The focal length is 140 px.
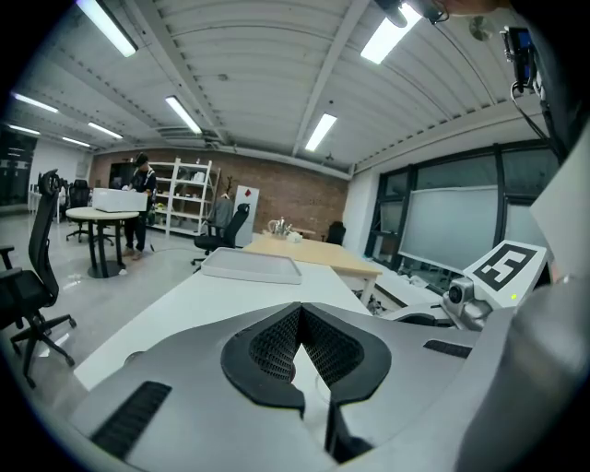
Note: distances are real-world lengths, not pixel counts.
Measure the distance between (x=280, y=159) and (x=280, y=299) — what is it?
3.75 meters

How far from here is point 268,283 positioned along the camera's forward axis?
1.531 ft

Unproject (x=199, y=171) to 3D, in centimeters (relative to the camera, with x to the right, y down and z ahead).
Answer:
(-269.9, -167.8, 311.5)

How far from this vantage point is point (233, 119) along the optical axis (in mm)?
2301

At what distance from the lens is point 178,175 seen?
9.761 ft

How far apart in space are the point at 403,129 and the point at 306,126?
1.69 metres

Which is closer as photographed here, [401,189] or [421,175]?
[421,175]

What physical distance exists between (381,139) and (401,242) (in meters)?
2.05

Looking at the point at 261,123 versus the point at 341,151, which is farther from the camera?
the point at 341,151

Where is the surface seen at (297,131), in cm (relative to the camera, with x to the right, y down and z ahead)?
(-4.8, -219.4, 258.7)

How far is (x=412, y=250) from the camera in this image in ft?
7.01

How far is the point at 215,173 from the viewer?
10.920 feet

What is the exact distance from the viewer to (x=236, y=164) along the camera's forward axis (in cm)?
345.8

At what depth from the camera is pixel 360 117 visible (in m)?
1.77

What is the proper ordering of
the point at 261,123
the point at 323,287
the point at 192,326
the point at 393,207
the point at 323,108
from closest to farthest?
the point at 192,326 < the point at 323,287 < the point at 323,108 < the point at 261,123 < the point at 393,207

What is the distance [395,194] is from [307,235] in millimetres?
2553

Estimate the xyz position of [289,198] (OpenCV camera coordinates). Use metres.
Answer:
(-0.271, -1.002, 3.879)

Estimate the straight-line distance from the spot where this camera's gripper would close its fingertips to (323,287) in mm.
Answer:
458

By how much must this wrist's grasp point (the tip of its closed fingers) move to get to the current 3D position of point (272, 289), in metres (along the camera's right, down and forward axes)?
(-0.096, 0.130, 0.323)

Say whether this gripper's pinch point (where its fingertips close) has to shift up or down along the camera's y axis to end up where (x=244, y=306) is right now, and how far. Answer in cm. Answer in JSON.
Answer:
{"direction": "down", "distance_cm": 13.4}

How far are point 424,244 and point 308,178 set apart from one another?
3266 mm

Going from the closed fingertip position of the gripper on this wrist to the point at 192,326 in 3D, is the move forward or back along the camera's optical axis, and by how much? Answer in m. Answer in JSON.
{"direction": "forward", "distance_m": 0.098}

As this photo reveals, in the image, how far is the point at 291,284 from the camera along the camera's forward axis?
0.50m

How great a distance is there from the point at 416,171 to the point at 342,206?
2283 millimetres

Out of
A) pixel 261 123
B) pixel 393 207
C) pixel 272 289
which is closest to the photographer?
pixel 272 289

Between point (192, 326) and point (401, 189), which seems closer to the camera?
point (192, 326)

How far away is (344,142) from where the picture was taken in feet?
8.72
